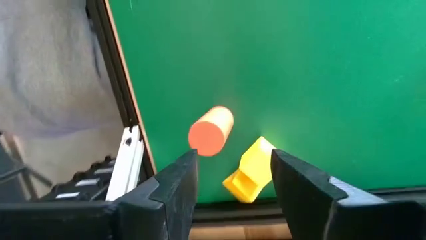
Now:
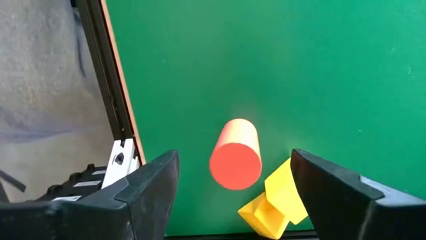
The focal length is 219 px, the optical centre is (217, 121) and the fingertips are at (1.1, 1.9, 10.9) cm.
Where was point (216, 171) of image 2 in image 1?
[192, 142]
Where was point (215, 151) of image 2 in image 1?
[191, 128]
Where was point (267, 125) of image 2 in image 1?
[243, 111]
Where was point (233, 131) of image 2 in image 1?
[211, 114]
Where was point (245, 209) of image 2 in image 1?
[226, 180]
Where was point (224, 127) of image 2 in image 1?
[207, 113]
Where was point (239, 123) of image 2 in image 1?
[219, 109]
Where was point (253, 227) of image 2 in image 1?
[234, 194]
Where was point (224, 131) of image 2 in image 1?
[205, 115]
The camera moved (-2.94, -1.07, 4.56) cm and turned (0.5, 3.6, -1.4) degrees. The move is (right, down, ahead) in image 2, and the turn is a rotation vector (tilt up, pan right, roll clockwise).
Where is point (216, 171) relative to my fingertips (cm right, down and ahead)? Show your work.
Match in image 1: (192, 142)
Lens distortion: small
With the camera's turn undone = (192, 142) rotated by (-0.5, -3.6, 1.4) degrees = (177, 143)
Parallax in x = 177 − 216 = -39 px
Pixels from centre = 177 − 217 = -40 px
Depth = (focal length × move right − pixels from centre × move ahead) / parallax = (219 × (-2.94) − (-40) × 4.56) / (-39) = (-643.86 − (-182.4)) / (-39) = -461.46 / (-39) = 11.8 cm
Right of the camera = (x − centre x) × depth / focal length = (216 − 217) × 11.8 / 219 = -0.1 cm
Down from the camera = (y − centre y) × depth / focal length = (171 − 121) × 11.8 / 219 = 2.7 cm
From the fingertips = (right, down, depth) − fingertips = (-0.1, 2.7, 11.8) − (1.1, 1.9, 10.9) = (-1.2, 0.8, 0.9) cm
Would the fingertips close on that exact spot? maybe
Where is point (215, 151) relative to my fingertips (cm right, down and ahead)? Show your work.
Match in image 1: (191, 128)
Lens distortion: small
With the camera's turn undone = (191, 128) rotated by (-0.5, -3.6, 1.4) degrees = (177, 129)
Parallax in x = 177 − 215 = -38 px
Pixels from centre = 177 − 217 = -40 px
Depth = (focal length × move right − pixels from centre × move ahead) / parallax = (219 × (-2.94) − (-40) × 4.56) / (-38) = (-643.86 − (-182.4)) / (-38) = -461.46 / (-38) = 12.1 cm
Right of the camera = (x − centre x) × depth / focal length = (215 − 217) × 12.1 / 219 = -0.1 cm
Down from the camera = (y − centre y) × depth / focal length = (151 − 121) × 12.1 / 219 = 1.7 cm
From the fingertips = (right, down, depth) − fingertips = (-0.1, 1.7, 12.1) − (1.1, 1.9, 10.9) = (-1.2, -0.2, 1.2) cm
Would the fingertips close on that exact spot? maybe
